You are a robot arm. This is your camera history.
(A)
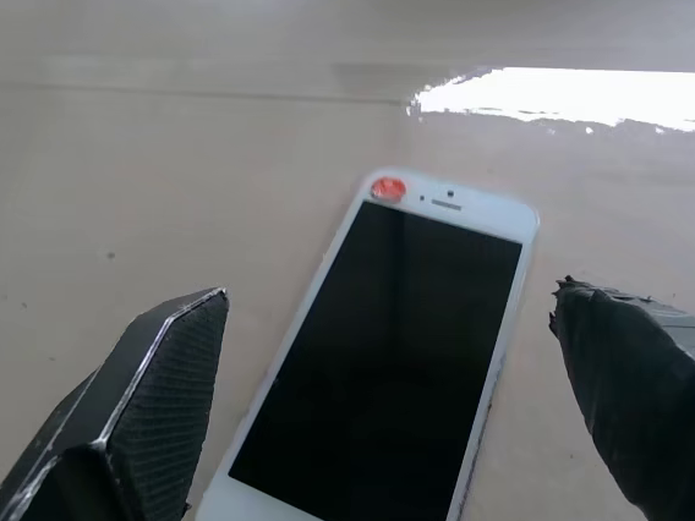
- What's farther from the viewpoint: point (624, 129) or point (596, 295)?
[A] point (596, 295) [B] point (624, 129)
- B
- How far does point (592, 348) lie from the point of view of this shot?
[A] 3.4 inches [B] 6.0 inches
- A
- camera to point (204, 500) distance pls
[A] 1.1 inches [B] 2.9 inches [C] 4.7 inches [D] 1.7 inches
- C
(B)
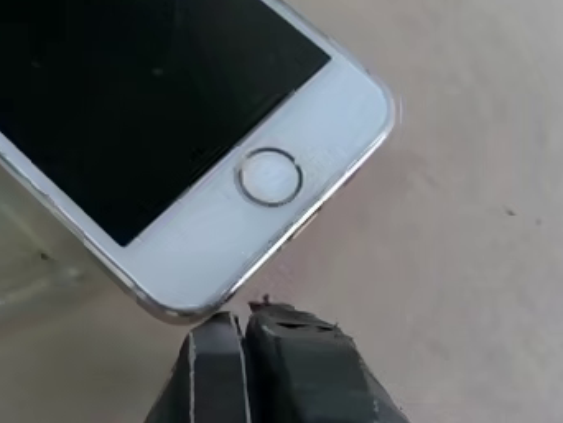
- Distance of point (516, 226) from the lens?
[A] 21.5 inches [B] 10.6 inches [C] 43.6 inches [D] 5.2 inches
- D
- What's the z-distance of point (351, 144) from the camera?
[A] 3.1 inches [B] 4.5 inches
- B
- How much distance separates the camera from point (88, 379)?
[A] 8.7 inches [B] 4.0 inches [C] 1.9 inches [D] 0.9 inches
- B
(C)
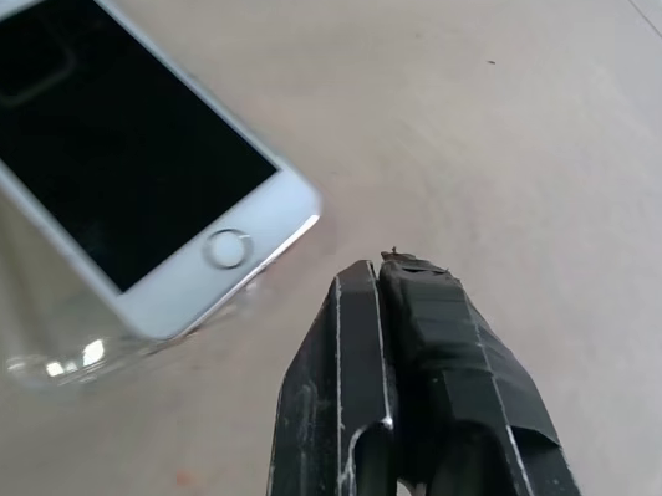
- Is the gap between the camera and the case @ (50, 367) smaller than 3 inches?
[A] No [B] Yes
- A
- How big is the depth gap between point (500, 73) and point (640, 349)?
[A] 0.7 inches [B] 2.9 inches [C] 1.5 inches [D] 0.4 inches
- C
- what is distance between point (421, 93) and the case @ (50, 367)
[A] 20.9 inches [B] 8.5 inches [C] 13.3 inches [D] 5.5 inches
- D
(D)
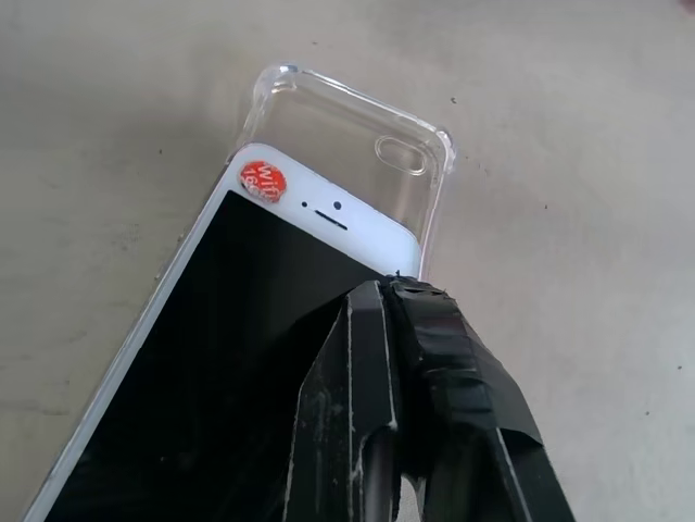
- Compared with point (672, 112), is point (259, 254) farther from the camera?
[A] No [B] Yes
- A
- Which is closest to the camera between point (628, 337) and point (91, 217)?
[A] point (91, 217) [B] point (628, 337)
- A
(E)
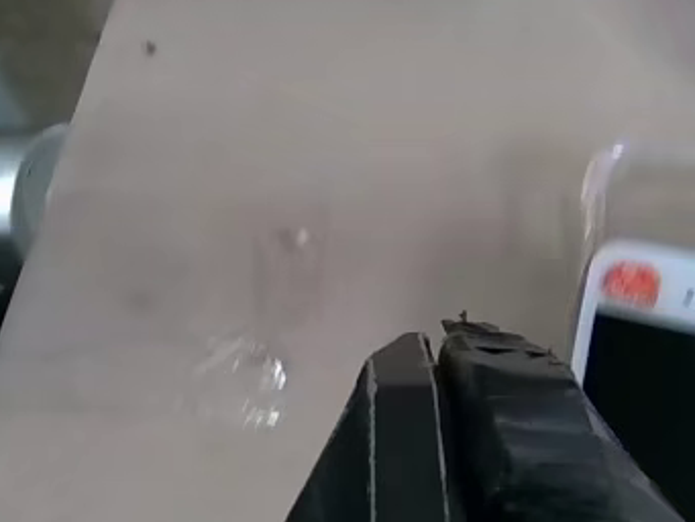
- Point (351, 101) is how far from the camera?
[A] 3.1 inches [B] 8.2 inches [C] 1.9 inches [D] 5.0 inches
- B
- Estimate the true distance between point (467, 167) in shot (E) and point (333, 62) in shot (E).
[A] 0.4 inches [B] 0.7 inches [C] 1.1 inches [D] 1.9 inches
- D
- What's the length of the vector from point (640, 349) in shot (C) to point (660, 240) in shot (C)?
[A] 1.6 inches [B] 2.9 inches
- A
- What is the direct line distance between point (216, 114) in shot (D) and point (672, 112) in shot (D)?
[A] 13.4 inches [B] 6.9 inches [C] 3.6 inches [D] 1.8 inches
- B
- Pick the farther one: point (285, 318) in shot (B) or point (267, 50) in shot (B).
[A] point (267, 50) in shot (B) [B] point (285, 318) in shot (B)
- A
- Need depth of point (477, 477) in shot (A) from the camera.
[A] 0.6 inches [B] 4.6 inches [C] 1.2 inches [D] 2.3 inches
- B
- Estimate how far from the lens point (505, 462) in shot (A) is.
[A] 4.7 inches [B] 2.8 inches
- A
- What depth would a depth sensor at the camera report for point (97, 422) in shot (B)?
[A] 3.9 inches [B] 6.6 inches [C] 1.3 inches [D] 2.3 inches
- A
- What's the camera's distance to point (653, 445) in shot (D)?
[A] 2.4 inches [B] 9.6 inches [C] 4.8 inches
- C
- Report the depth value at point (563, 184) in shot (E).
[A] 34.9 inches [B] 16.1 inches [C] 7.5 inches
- C
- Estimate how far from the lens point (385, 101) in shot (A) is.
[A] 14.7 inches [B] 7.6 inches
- B
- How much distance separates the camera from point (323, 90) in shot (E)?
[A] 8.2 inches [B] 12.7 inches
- A
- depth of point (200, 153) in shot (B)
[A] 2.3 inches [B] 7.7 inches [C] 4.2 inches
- C
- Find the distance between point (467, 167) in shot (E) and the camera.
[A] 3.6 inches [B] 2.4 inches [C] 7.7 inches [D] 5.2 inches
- C
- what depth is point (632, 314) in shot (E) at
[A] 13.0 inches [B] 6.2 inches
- B
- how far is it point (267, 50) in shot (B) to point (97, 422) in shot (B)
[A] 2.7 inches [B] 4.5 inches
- A
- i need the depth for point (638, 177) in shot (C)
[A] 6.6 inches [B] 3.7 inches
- A
